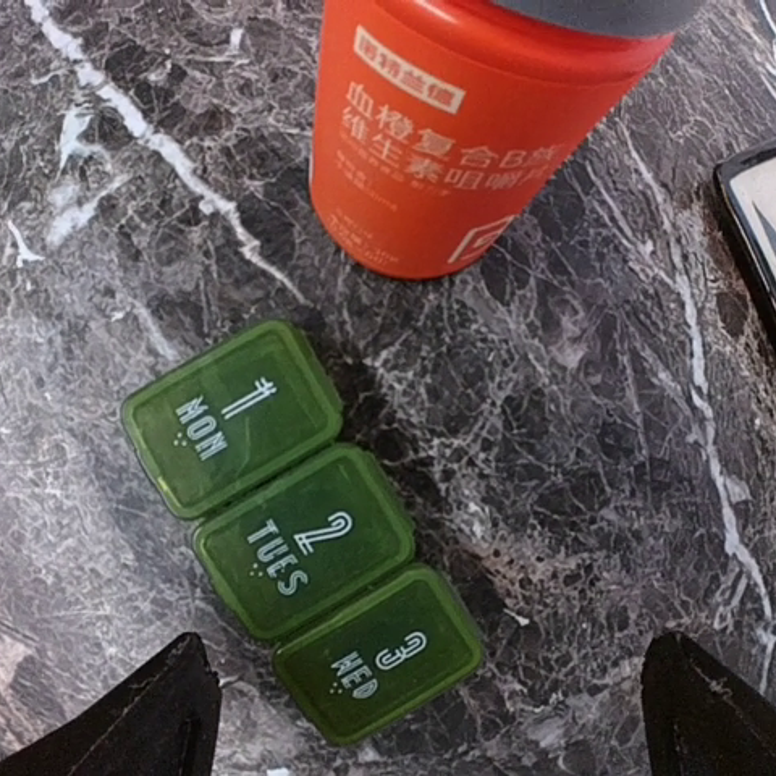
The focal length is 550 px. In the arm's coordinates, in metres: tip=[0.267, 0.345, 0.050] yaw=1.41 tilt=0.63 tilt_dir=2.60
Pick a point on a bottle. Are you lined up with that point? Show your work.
Bottle: pixel (453, 104)
Spot straight below the gripper: (415, 649)
Offset right in the image ≈ -0.006 m, after correcting for the viewing angle (in raw pixels, the point is right of the landing spot)
Offset up in the image ≈ 0.086 m
Image right, in the arm's axes = (cos(yaw), sin(yaw)) = (cos(1.41), sin(1.41)) = (0.160, 0.987)
Image up, in the arm's axes = (-sin(yaw), cos(yaw)) = (-0.987, 0.160)
Move = offset right × image right + offset up × image up = -0.006 × (0.160, 0.987) + 0.086 × (-0.987, 0.160) = (-0.086, 0.008) m
Target = tip + move = (0.267, 0.345) + (-0.086, 0.008) = (0.181, 0.353) m
Length of the move = √((-0.086)² + 0.008²) = 0.086 m
Lined up (within 0.02 m)? 0.086 ≥ 0.02, so no
